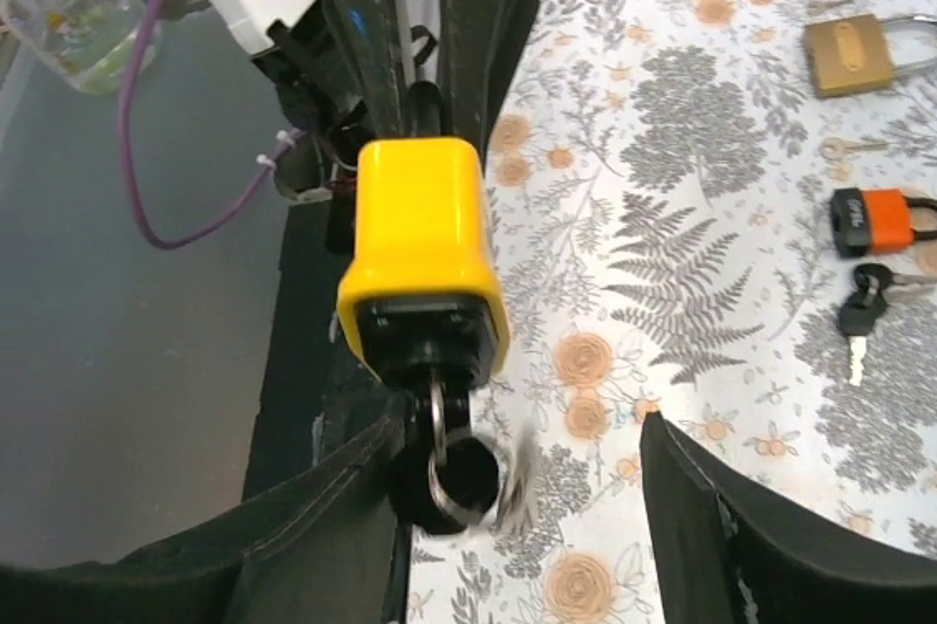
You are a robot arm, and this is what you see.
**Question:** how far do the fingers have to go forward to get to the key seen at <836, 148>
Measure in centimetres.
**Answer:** 32.7

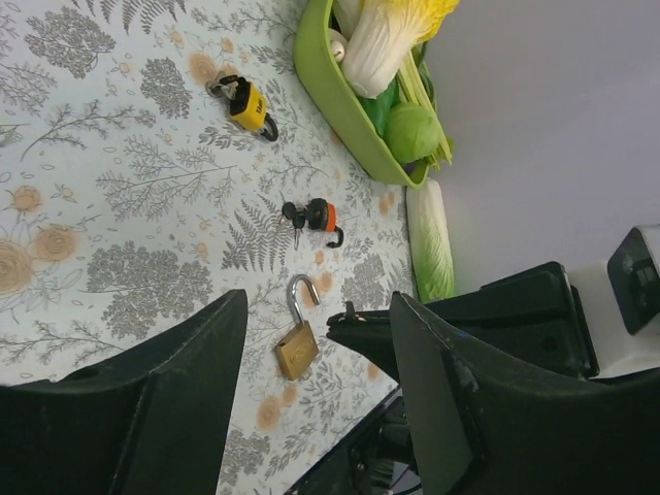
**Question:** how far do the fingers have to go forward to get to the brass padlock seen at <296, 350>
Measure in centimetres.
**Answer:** 15.4

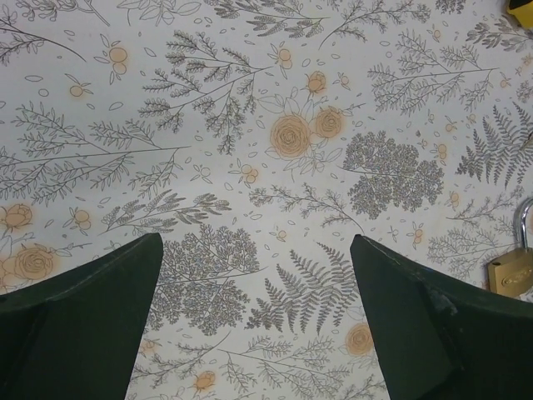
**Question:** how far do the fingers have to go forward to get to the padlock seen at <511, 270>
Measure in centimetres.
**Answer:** 10.8

